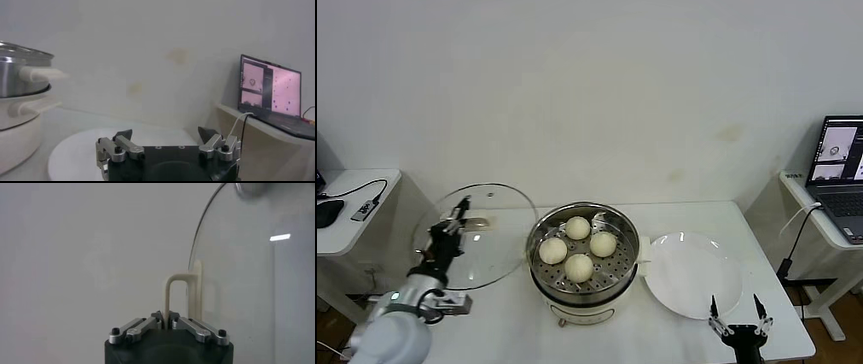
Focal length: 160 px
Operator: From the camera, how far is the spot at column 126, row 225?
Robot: The spot at column 126, row 225 is at a depth of 0.573 m.
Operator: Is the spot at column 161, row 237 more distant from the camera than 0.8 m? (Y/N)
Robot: N
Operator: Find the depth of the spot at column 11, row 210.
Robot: The spot at column 11, row 210 is at a depth of 0.629 m.
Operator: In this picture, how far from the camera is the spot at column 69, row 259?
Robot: Seen from the camera, the spot at column 69, row 259 lies at a depth of 0.593 m.
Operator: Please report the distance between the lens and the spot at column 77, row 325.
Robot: The estimated depth of the spot at column 77, row 325 from the camera is 0.597 m.
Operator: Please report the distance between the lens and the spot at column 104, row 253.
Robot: Seen from the camera, the spot at column 104, row 253 lies at a depth of 0.582 m.
